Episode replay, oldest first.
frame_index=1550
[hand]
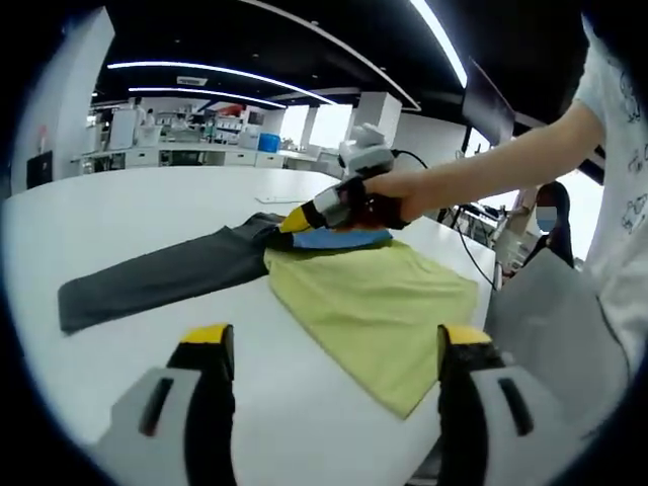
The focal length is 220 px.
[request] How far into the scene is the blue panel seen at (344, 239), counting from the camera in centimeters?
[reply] The picture puts the blue panel seen at (344, 239) at a depth of 41.9 centimetres.
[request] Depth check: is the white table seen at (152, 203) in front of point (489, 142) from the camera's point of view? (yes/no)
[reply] Yes
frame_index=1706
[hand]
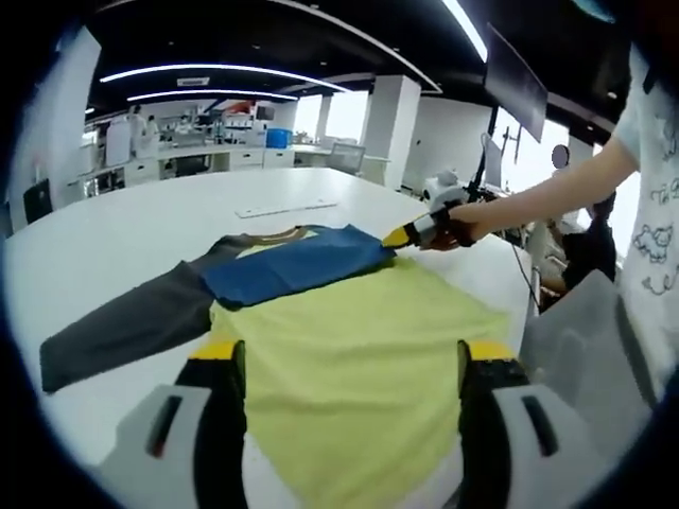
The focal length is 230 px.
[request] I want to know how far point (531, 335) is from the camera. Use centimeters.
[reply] The depth of point (531, 335) is 25.7 centimetres.
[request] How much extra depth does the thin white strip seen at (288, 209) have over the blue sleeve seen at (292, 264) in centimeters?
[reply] The depth of the thin white strip seen at (288, 209) exceeds that of the blue sleeve seen at (292, 264) by 23.4 centimetres.
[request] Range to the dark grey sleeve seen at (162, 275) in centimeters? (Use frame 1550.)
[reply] Measured from the camera, the dark grey sleeve seen at (162, 275) is 20.3 centimetres away.
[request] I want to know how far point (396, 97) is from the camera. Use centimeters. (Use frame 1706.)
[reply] Point (396, 97) appears at a camera distance of 370.7 centimetres.
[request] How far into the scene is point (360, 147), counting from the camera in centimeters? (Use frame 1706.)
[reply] The camera is separated from point (360, 147) by 273.1 centimetres.
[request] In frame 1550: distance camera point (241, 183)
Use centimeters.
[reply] From where the picture was taken, point (241, 183) is about 70.1 centimetres away.
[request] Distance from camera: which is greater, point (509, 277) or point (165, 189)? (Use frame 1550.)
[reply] Of point (509, 277) and point (165, 189), the one farther from the camera is point (509, 277).
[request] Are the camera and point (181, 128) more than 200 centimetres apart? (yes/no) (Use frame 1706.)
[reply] Yes
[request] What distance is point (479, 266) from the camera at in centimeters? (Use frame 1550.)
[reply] Looking through the camera, point (479, 266) is about 52.2 centimetres away.
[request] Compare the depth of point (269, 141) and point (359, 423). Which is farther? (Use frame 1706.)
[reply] Of point (269, 141) and point (359, 423), the more remote from the camera is point (269, 141).
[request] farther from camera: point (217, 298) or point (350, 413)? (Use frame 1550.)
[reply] Of the two, point (217, 298) and point (350, 413), the farther is point (217, 298).
